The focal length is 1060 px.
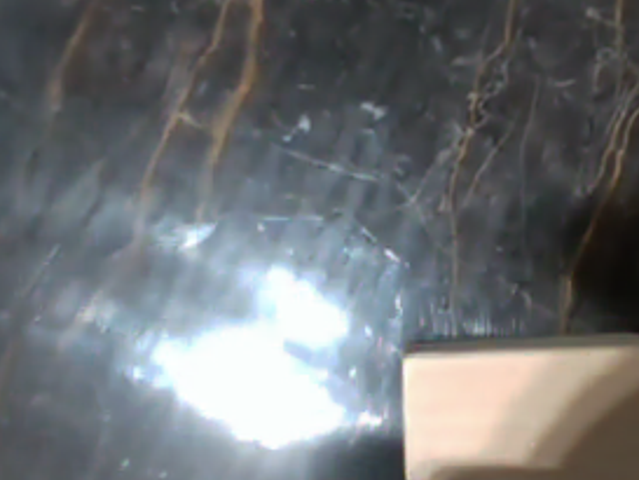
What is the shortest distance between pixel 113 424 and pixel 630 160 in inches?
6.06

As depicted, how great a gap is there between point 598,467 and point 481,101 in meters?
0.108

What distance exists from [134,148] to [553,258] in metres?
0.116

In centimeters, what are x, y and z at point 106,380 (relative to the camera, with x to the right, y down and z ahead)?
(-5.7, 3.7, 28.5)

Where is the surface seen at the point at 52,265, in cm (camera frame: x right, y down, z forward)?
(-7.1, 0.7, 28.8)

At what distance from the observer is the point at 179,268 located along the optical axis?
28.5 centimetres

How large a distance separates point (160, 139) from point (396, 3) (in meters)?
0.073

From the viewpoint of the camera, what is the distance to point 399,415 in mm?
277

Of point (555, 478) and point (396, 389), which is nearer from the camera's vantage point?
point (555, 478)

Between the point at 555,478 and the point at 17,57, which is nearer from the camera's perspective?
the point at 555,478

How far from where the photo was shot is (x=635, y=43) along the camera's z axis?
0.915 feet

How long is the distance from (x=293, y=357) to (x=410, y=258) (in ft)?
0.133

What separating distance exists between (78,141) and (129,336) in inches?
2.13

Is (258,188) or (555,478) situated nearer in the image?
(555,478)

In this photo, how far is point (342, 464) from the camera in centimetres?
27.7

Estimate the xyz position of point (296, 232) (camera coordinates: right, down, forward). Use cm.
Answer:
(-0.6, -0.2, 28.3)

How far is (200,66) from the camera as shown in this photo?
0.289 meters

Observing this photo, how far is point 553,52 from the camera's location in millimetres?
281

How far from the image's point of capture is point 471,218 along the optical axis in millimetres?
279

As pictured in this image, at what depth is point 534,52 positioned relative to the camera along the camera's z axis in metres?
0.281

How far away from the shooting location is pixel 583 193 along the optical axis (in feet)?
0.909
